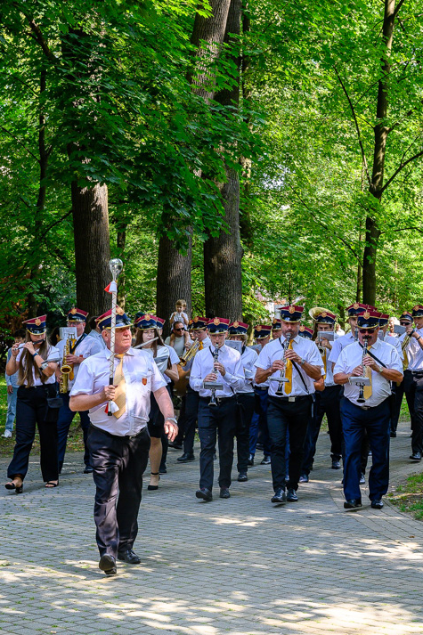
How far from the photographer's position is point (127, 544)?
26.9 ft

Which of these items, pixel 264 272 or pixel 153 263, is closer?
pixel 264 272

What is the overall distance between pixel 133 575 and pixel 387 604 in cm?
218

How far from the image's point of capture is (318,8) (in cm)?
2438

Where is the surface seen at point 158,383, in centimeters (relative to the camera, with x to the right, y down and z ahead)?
(-47, 59, 837)

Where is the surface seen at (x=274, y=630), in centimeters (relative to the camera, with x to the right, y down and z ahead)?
(42, 209, 615)

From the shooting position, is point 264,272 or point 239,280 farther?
point 264,272

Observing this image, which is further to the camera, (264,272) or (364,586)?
(264,272)

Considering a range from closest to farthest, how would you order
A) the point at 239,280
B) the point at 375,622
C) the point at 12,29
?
the point at 375,622 → the point at 12,29 → the point at 239,280

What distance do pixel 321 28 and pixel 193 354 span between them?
13789mm

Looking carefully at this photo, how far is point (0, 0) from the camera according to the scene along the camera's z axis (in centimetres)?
1357

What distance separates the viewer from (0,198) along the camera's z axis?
2375 centimetres

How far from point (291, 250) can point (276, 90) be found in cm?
648

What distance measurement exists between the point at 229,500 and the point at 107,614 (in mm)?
5058

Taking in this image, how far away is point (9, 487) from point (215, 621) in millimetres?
6183

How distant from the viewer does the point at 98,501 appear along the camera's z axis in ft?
25.8

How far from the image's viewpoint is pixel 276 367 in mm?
11233

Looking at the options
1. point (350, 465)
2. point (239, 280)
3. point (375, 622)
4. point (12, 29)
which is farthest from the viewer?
point (239, 280)

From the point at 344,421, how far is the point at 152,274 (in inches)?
912

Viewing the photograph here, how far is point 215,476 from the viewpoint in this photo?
13.6 m

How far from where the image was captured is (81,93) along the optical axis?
14.7 meters

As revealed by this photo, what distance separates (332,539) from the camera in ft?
30.2

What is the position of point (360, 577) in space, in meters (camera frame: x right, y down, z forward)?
(1.22, 2.14, 7.60)
